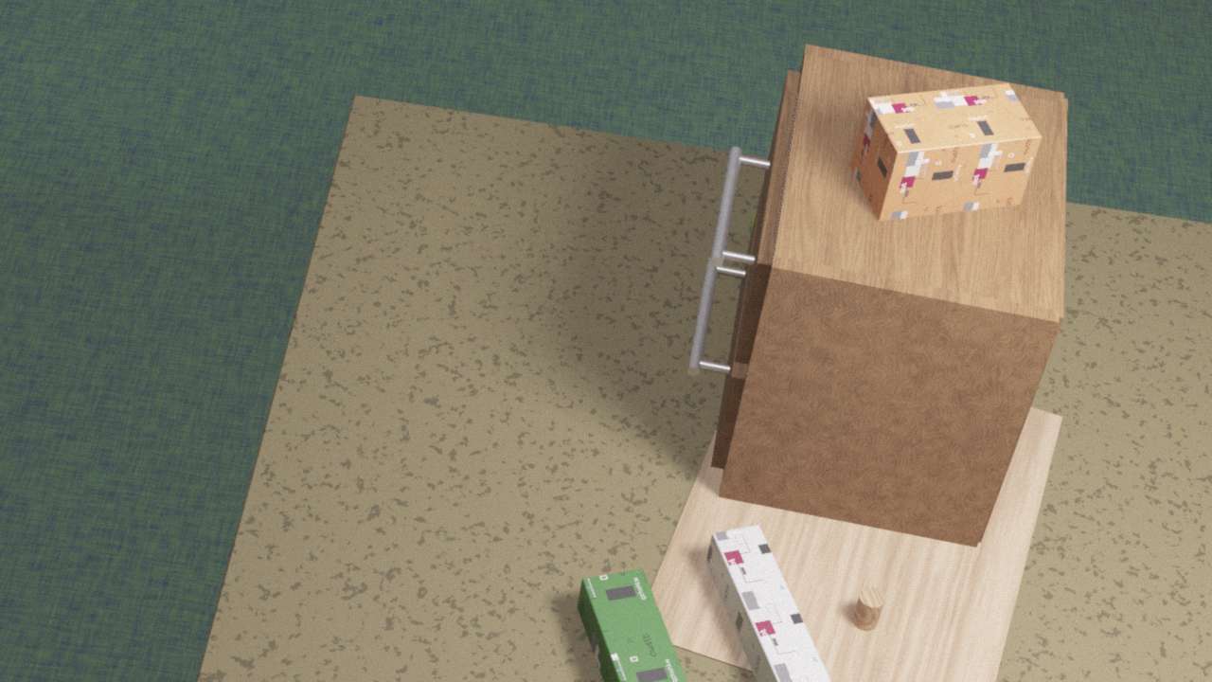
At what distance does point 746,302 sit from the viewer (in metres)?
1.855

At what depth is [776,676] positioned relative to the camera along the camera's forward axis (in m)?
1.788

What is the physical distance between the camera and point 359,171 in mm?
2202

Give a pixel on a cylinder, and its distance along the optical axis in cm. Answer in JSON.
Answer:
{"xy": [868, 608], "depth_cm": 186.0}

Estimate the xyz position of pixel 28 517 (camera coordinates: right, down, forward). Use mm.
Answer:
(-718, 220, 2848)

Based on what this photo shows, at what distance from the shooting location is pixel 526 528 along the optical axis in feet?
6.291

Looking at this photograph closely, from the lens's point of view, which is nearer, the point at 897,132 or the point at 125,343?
the point at 897,132

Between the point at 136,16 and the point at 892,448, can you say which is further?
the point at 136,16

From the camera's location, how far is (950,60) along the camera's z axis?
146.36 inches

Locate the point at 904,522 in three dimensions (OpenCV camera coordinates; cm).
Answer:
(25.4, 15.4, 194.9)

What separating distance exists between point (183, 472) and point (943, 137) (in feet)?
4.702

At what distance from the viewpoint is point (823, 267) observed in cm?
177.5

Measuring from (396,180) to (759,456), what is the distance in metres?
0.501

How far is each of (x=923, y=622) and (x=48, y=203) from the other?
1763mm

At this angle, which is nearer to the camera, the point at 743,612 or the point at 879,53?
the point at 743,612

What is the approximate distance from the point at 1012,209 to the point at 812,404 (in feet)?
0.740

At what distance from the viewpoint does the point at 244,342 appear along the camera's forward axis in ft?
10.165

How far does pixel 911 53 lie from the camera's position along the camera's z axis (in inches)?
146.37
